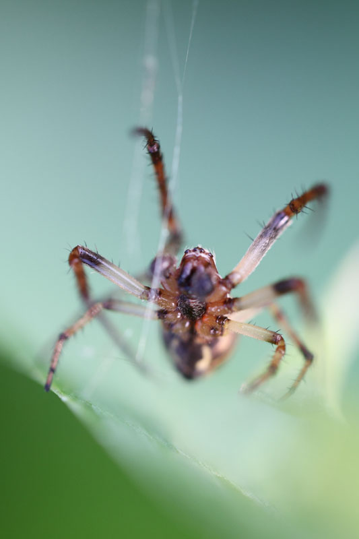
- Which is nearer to us in this shot, pixel x=77, y=449 or pixel x=240, y=219?
- pixel x=77, y=449
- Tell me whether the spider at x=198, y=293 is closer to the camera than pixel x=163, y=85. True or false?
- true
- If I'm looking through this camera, how far away is pixel x=83, y=205?
- about 6.3 centimeters
- Q: distance between the spider at x=198, y=293 and pixel x=77, y=449?
- about 2.0 centimeters
- Could you tell me how far apart pixel x=83, y=205 and pixel x=163, y=85 really are?
- about 1.8 centimeters
